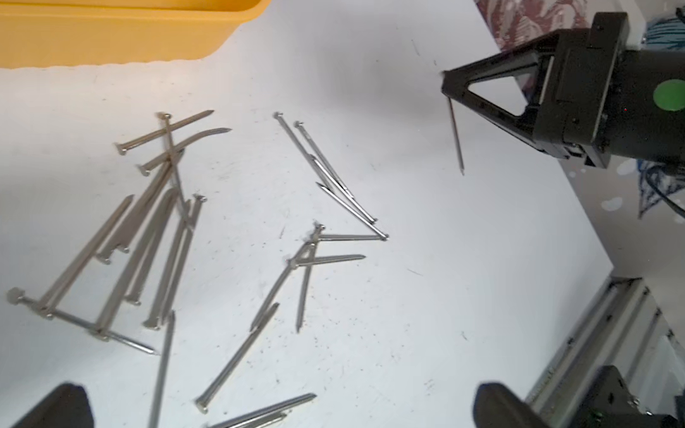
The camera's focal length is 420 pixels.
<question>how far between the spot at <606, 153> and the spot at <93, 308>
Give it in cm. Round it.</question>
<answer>28 centimetres.</answer>
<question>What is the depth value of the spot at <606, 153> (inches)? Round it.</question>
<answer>10 inches.</answer>
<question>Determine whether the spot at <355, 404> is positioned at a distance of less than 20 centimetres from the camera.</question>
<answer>No.</answer>
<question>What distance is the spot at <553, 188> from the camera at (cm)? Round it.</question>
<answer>61 centimetres.</answer>
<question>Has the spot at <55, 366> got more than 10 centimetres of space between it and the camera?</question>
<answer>Yes.</answer>
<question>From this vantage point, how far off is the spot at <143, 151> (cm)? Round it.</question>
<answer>25 centimetres.</answer>
